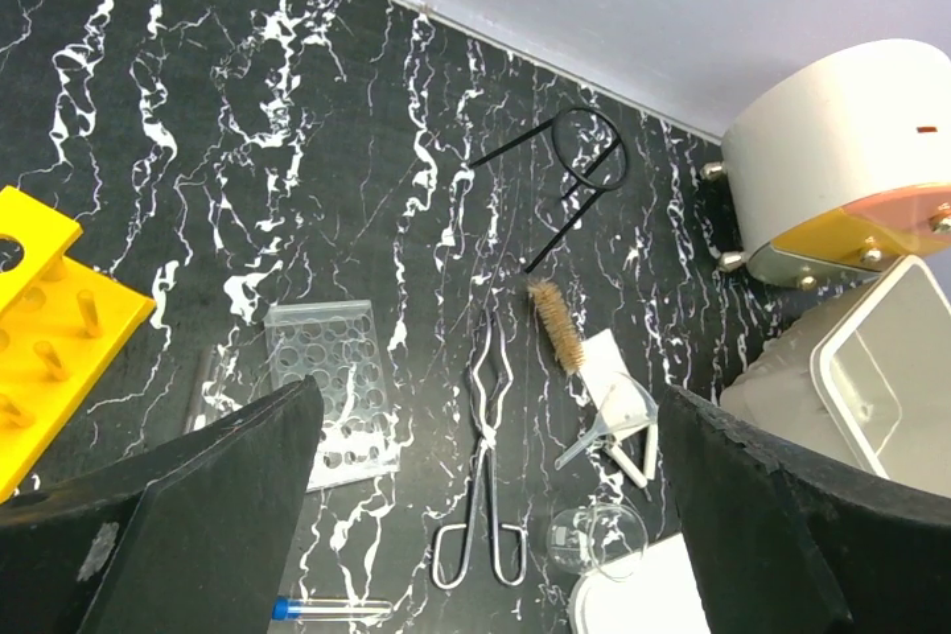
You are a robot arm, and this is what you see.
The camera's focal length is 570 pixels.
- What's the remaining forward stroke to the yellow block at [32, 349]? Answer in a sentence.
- Looking down the gripper's axis, the fingertips are behind the yellow block at [32, 349] by 12.8 centimetres.
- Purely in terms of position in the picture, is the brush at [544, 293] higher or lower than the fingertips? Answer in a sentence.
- The brush at [544, 293] is higher in the picture.
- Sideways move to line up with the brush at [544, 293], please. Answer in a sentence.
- The lateral shift required before the jaws line up with the brush at [544, 293] is 5.0 centimetres right.
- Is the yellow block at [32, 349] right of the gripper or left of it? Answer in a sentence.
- The yellow block at [32, 349] is positioned to the gripper's left.
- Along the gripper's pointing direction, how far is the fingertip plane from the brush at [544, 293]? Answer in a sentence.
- The approach-axis offset between the TCP and the brush at [544, 293] is 28.5 centimetres.
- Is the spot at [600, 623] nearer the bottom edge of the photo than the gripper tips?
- Yes.
